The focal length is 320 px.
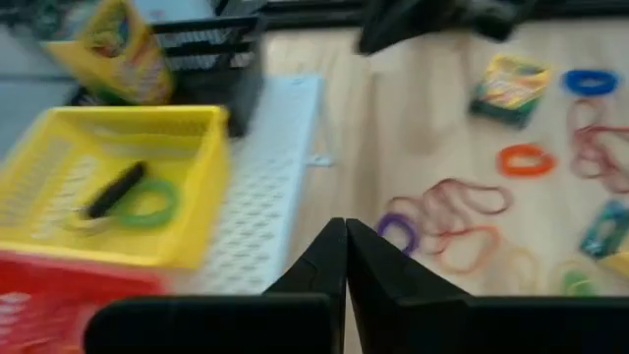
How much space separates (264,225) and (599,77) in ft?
1.59

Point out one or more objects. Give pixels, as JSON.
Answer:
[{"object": "green rubber band", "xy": [147, 201]}]

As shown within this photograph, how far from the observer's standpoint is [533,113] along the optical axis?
40.9 cm

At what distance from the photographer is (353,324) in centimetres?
31.2

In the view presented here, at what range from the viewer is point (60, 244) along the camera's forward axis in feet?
0.78

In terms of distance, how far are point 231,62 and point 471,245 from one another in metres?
0.31

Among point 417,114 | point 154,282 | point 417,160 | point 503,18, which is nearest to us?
point 154,282

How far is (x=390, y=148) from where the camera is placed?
41.4cm

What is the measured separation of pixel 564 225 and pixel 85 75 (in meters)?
0.47

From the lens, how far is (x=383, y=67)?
19.60 inches

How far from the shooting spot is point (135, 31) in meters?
0.27

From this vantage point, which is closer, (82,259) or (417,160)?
(82,259)

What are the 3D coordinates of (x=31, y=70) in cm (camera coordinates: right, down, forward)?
(-201.5, -77.3, 222.6)

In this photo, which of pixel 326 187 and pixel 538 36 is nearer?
pixel 326 187

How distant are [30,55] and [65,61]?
116.90 inches

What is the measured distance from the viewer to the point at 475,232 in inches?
13.40

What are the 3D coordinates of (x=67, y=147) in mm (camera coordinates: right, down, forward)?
(-204, -26, 257)

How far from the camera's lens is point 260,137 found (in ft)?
0.91
